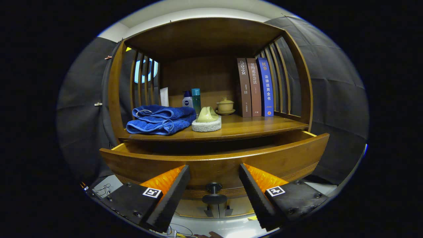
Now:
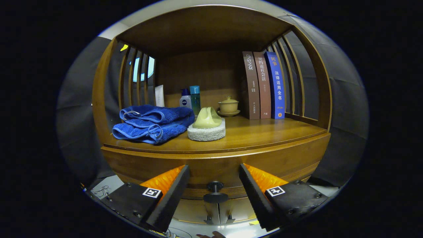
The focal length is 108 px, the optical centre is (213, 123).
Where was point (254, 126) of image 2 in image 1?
[246, 121]
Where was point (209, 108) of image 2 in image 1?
[208, 107]
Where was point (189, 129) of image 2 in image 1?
[193, 123]
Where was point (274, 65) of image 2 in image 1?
[264, 69]
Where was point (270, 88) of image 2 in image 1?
[260, 90]
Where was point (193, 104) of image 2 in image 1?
[194, 105]
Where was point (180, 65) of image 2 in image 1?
[182, 70]
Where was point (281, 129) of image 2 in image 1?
[266, 124]
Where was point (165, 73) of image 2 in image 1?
[169, 76]
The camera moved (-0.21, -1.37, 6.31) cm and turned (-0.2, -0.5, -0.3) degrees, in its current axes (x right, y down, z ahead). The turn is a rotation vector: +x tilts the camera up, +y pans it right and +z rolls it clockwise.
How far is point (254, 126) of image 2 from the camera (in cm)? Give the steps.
In image 1: (246, 121)
Lens distortion: small
Corrected for the turn = (246, 121) rotated by (0.2, 0.5, 0.3) degrees = (247, 121)
Shift in x = 247 - 254 = -7 px, too small to triangulate
Depth ≈ 25.4 cm
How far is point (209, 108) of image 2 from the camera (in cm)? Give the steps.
In image 1: (208, 107)
Lens distortion: small
Corrected for the turn = (208, 107) rotated by (0.2, 0.5, 0.3) degrees = (209, 107)
Shift in y = 107 - 108 = -1 px, too small to triangulate
Depth ≈ 21.6 cm
